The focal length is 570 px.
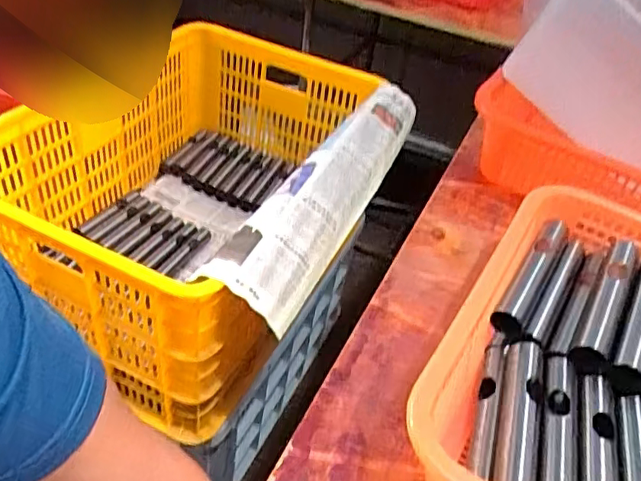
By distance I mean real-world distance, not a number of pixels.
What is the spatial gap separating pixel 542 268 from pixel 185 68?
2.904 feet

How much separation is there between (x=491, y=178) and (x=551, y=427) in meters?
0.35

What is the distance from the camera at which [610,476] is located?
0.39 metres

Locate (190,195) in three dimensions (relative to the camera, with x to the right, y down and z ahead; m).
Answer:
(-0.251, -0.087, 1.079)

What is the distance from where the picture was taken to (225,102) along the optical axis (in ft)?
3.91

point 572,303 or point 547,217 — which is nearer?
point 572,303

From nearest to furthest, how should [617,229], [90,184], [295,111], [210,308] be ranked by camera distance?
[617,229] → [210,308] → [90,184] → [295,111]

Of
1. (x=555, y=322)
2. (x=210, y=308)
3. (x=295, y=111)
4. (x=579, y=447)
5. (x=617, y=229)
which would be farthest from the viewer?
(x=295, y=111)

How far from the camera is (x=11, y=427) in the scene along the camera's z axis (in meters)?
0.27

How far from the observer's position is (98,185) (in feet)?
3.15

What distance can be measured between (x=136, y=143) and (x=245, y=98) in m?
0.25

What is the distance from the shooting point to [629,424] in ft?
1.37

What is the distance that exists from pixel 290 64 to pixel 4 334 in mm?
869

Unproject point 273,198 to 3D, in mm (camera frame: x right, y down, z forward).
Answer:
(-59, -52, 704)

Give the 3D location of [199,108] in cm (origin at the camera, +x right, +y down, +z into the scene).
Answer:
(-26.1, -28.5, 120.9)

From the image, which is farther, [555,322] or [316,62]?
[316,62]

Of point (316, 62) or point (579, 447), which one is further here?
point (316, 62)

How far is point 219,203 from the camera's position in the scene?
1.08 meters

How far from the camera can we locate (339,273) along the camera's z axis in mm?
1150

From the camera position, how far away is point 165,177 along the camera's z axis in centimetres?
110.0

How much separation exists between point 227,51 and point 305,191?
51.9cm

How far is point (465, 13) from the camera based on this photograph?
2.943ft

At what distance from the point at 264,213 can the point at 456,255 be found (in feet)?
0.76
